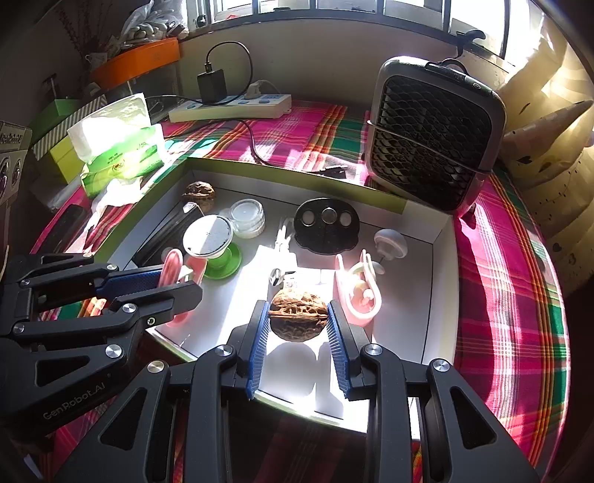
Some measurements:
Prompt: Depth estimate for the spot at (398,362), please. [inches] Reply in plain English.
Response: The spot at (398,362) lies at roughly 2.7 inches from the camera.

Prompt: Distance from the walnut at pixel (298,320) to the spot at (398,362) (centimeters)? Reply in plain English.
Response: The segment joining the spot at (398,362) and the walnut at pixel (298,320) has a length of 5.0 centimeters.

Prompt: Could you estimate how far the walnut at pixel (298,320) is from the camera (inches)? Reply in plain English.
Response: The distance between the lens and the walnut at pixel (298,320) is 4.1 inches.

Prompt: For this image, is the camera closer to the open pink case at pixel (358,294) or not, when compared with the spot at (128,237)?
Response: Yep

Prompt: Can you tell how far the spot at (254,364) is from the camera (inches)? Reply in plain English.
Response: The spot at (254,364) has a depth from the camera of 2.9 inches.

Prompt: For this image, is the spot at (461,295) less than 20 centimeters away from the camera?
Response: Yep

